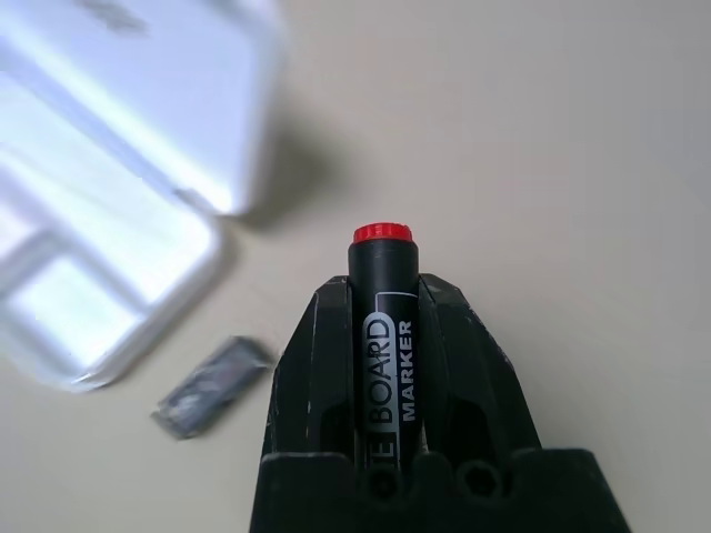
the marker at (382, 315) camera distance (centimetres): 10.7
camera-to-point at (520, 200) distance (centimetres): 22.1
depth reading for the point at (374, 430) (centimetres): 9.9
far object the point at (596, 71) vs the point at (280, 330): point at (596, 71)
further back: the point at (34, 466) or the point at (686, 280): point at (686, 280)
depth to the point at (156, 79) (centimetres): 18.1
